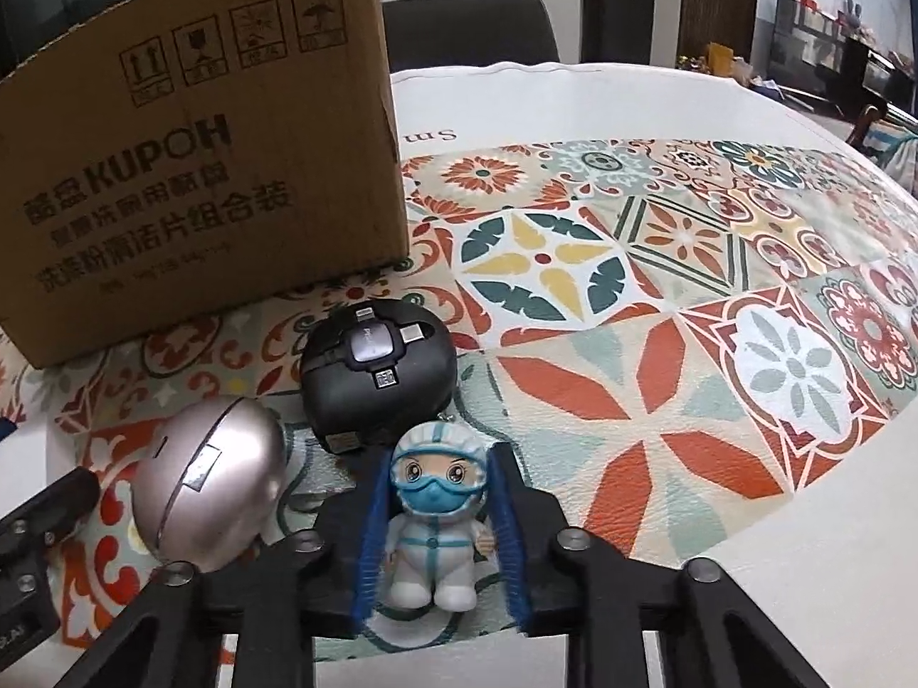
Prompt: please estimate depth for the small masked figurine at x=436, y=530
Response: 103 mm

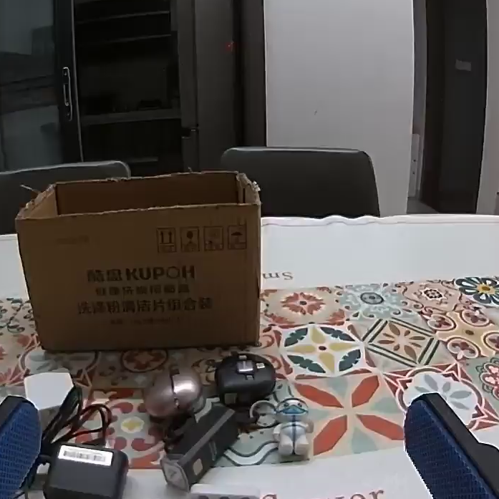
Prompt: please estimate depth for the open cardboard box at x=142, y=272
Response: 398 mm

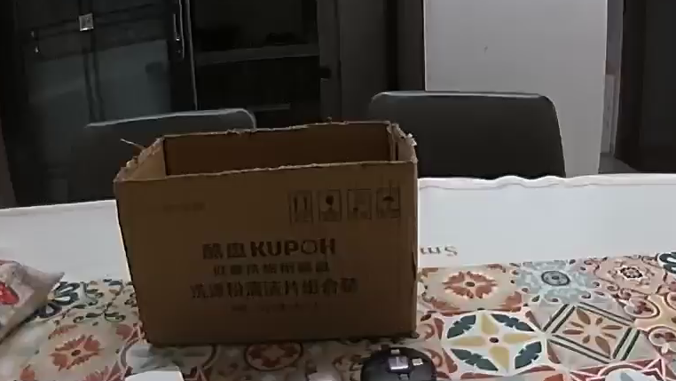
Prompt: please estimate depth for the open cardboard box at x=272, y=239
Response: 396 mm

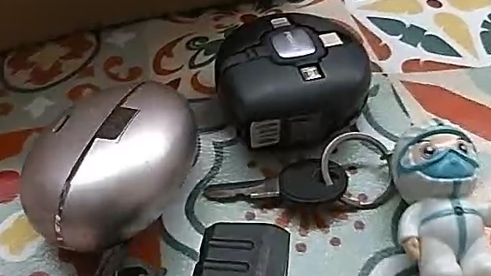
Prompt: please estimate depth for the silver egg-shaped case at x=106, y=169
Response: 137 mm

